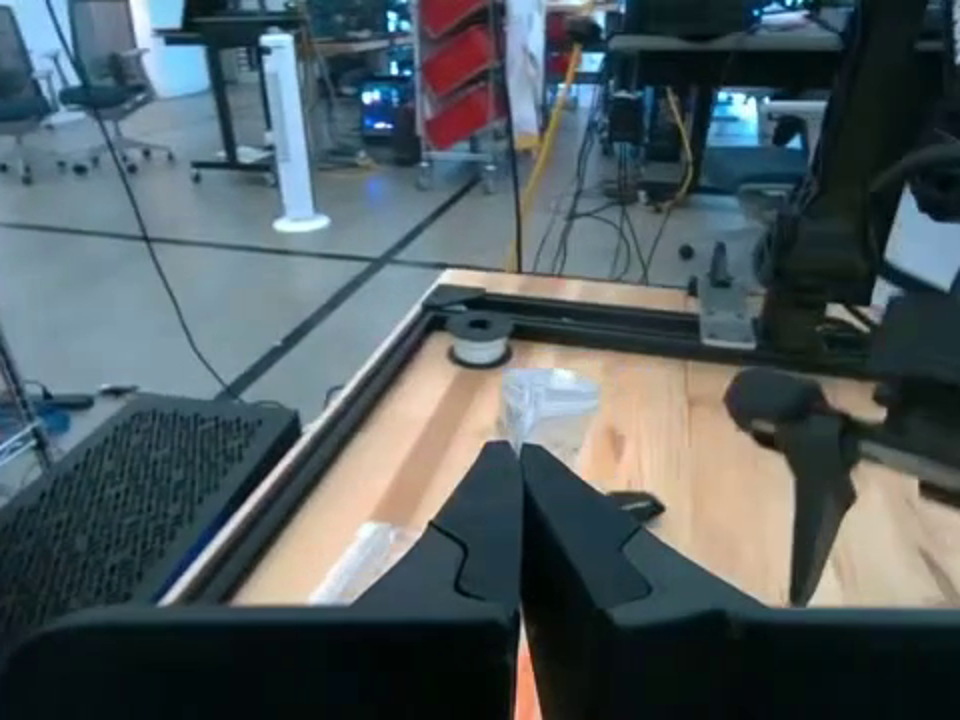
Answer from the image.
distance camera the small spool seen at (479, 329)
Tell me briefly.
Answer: The small spool seen at (479, 329) is at a depth of 25.9 inches.
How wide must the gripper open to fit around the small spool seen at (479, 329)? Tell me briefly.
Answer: The small spool seen at (479, 329) has a width of 2.0 inches.
